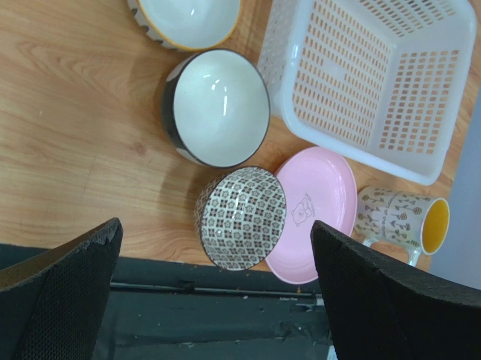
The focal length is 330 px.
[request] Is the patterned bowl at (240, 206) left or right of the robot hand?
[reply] Right, that's it.
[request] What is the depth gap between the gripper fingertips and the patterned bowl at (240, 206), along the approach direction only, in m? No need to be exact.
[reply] That'd be 0.12 m.
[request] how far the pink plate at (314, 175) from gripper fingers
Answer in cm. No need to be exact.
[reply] Around 37 cm, I'd say.
